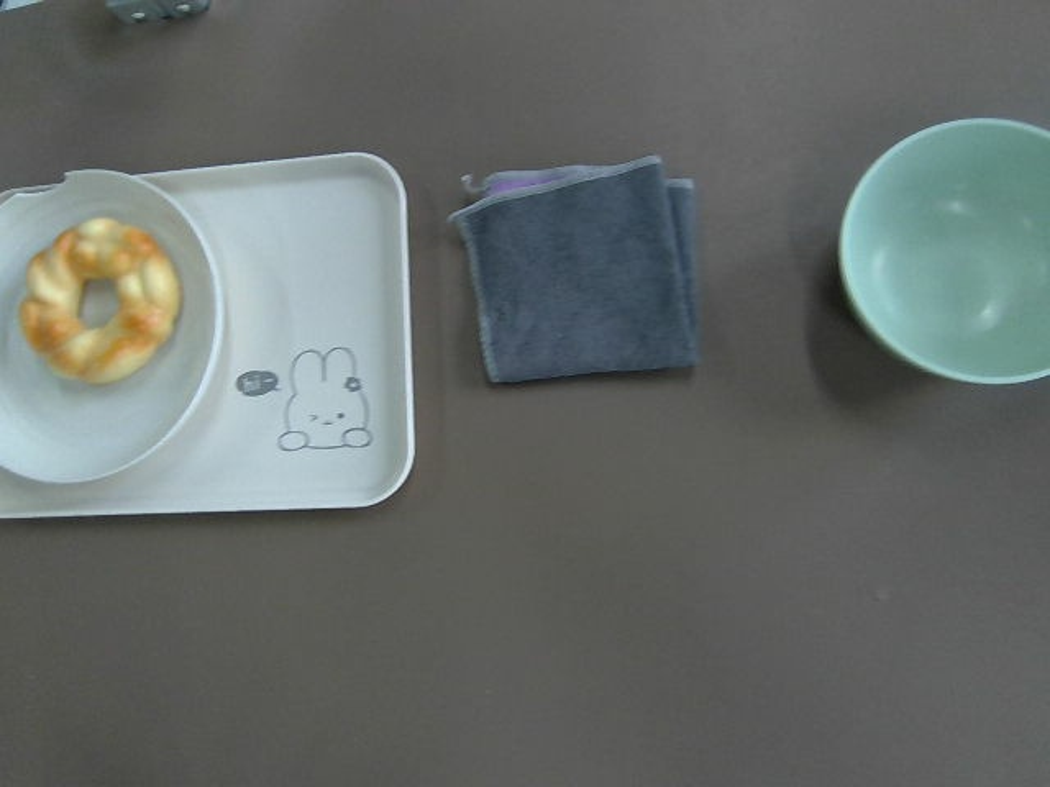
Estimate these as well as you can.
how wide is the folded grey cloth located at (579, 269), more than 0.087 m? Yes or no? Yes
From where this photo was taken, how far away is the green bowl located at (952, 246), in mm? 412 mm or so.
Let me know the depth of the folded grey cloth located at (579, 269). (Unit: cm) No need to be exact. Estimated at 44 cm.
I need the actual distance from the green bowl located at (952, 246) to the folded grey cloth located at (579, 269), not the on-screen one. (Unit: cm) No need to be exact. Around 20 cm.
